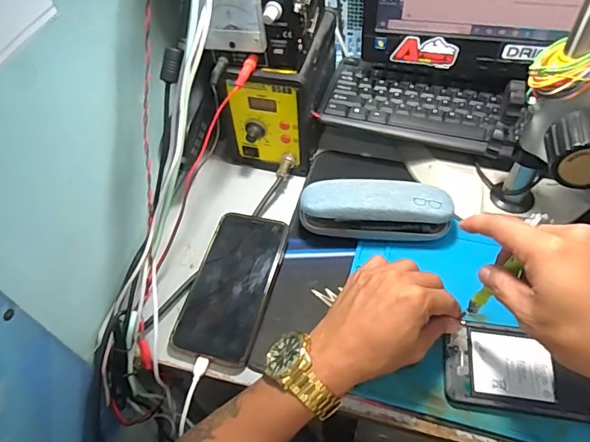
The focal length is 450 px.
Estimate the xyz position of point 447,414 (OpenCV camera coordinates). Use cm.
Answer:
(12.9, 16.4, 38.4)

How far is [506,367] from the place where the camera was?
1.297ft

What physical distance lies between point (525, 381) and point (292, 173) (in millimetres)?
326

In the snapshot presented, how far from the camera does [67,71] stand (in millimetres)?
356

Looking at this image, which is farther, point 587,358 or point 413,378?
point 413,378

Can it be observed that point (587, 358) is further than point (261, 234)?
No

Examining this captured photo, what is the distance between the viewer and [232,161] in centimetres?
59.3

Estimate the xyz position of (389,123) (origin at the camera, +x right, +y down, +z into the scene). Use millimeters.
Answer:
(109, -113, 524)

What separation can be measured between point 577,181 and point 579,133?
0.038 metres

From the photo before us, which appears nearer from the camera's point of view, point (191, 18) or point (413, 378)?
point (191, 18)

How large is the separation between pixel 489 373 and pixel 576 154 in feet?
0.638

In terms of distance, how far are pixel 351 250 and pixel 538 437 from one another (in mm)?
233

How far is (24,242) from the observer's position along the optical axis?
0.345m

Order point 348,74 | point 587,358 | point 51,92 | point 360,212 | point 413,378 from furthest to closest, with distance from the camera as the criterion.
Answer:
point 348,74, point 360,212, point 413,378, point 51,92, point 587,358

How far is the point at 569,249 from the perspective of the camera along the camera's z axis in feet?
0.876

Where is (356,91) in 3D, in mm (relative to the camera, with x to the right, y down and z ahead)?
(75, -158, 555)

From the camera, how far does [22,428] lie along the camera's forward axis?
368 millimetres

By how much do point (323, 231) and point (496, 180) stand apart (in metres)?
0.198

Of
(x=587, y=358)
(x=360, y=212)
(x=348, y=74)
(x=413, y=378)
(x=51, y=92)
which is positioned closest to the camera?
(x=587, y=358)

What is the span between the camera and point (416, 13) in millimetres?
485

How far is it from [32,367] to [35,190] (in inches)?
5.63

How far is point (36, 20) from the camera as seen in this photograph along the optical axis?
31.9 centimetres

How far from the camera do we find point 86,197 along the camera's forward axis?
399 millimetres
